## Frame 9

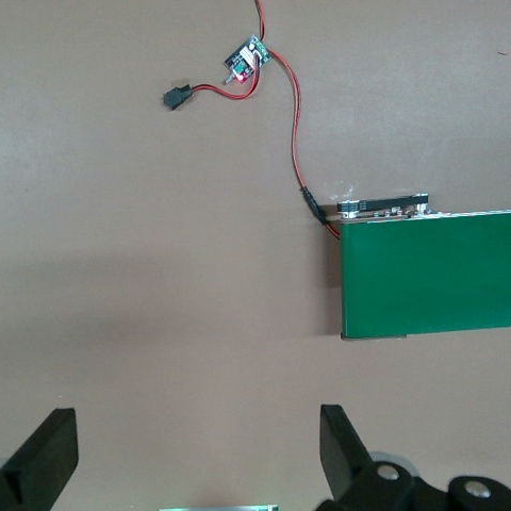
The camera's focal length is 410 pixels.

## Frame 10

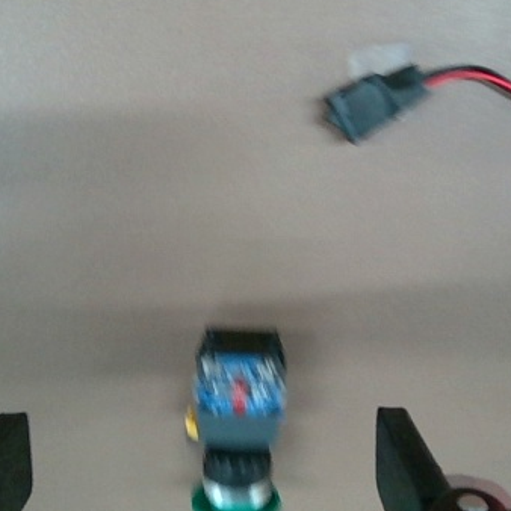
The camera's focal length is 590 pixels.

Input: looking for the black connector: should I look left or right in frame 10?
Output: right
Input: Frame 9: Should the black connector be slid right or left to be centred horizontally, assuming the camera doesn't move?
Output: right
